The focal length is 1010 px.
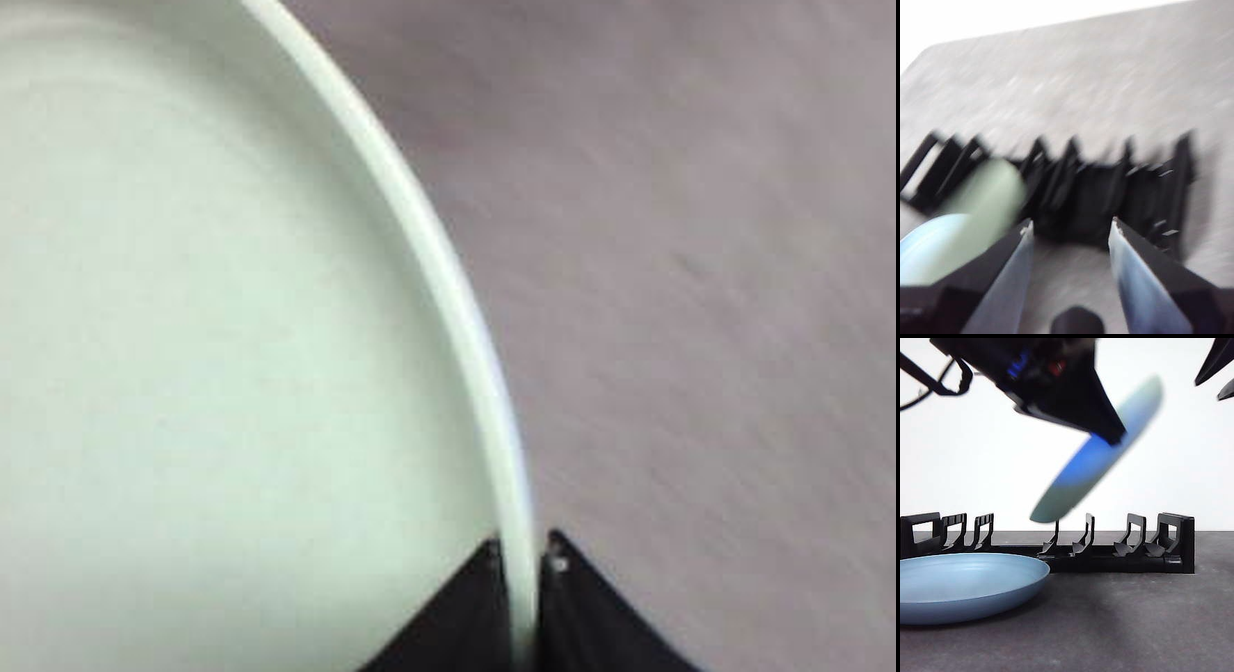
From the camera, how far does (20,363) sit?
17.9 centimetres

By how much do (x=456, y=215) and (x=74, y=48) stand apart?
263mm

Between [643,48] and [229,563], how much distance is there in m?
0.351

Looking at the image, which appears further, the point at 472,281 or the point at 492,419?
the point at 472,281

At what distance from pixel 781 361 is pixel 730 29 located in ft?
0.596

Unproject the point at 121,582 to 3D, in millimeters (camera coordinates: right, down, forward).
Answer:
(-55, 42, 176)

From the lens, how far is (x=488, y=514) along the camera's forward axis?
0.470 ft

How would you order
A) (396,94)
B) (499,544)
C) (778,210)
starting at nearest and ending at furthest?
(499,544), (778,210), (396,94)

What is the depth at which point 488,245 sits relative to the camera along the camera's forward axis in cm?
40.2

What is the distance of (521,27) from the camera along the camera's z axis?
48.5 cm

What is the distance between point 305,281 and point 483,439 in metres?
0.039

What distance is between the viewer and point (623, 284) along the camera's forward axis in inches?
14.49

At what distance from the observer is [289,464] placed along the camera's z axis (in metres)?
0.158

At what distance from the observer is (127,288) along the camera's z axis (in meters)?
0.166

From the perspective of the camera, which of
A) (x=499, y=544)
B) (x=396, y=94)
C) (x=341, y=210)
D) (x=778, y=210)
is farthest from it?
(x=396, y=94)

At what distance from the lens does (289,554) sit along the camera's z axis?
16.0 centimetres

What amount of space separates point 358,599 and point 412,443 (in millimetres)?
27

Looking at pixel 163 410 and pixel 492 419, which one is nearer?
pixel 492 419

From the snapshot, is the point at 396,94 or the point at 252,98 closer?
the point at 252,98

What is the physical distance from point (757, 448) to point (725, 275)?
0.074 meters

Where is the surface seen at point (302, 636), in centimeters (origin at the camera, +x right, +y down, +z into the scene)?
(-2.3, 4.8, 16.0)

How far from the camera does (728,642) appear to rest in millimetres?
276

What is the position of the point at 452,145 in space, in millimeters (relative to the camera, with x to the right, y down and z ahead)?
(2, -84, 448)
